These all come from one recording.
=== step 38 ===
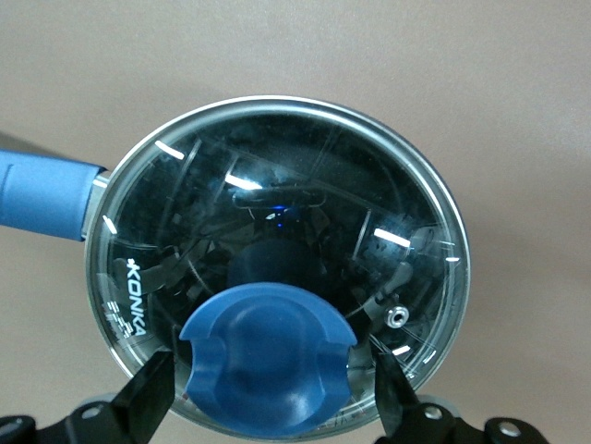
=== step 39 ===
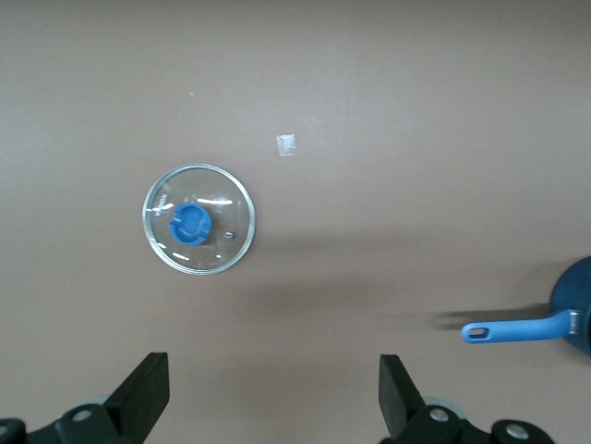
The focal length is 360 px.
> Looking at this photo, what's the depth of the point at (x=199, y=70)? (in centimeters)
52.3
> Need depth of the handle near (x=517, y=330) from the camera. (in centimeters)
46.5
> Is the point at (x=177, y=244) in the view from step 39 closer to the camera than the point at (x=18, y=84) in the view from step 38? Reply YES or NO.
NO.
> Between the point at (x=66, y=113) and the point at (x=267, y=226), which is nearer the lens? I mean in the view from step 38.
point at (x=267, y=226)
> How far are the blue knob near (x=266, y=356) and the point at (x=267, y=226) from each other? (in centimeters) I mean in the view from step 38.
5.1
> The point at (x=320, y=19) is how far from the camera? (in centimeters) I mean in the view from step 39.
50.9
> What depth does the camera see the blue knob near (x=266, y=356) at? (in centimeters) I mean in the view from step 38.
13.0
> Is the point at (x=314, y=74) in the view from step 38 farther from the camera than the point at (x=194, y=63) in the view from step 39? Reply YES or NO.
NO.
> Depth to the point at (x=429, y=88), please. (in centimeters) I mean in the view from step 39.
51.8
